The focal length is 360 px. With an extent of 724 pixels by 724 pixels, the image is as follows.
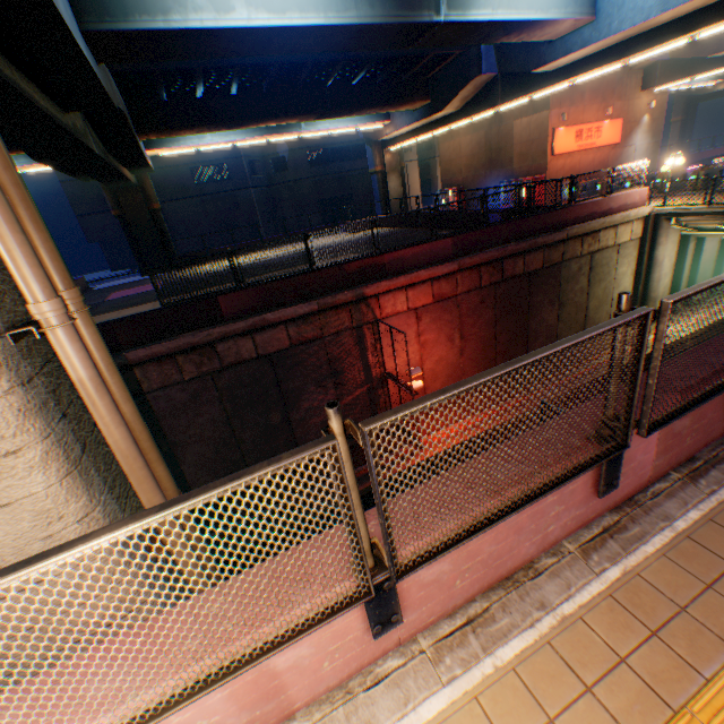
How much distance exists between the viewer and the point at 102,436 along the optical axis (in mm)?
3721

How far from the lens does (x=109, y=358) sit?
3598mm

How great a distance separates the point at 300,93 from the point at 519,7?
1221 cm

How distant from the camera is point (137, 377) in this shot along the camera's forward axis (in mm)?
11102

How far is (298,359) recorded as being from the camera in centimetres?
1312

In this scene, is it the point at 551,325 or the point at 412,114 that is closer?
the point at 551,325

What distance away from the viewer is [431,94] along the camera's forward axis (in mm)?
23375

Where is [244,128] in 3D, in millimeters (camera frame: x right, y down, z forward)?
(-6934, -13834, 21438)

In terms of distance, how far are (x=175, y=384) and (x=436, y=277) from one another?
1020 centimetres

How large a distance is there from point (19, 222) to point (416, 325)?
13072 millimetres

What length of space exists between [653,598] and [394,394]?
12621 millimetres

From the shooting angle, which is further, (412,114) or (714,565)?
(412,114)

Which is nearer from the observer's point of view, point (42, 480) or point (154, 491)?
point (42, 480)

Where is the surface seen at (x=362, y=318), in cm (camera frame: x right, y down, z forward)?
(2, -164, 1362)

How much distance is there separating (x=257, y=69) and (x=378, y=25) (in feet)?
31.5

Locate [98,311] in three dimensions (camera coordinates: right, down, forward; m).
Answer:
(-13.09, -2.51, 18.02)

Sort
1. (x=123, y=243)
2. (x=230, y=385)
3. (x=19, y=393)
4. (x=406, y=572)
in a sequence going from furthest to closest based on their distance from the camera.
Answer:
1. (x=123, y=243)
2. (x=230, y=385)
3. (x=19, y=393)
4. (x=406, y=572)

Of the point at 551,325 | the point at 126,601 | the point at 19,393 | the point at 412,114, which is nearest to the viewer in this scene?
the point at 19,393

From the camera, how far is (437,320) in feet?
49.7

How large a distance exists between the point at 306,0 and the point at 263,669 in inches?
573

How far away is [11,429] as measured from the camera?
265 cm

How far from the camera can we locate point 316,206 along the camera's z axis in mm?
43094

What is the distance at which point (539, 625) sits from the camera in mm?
2865
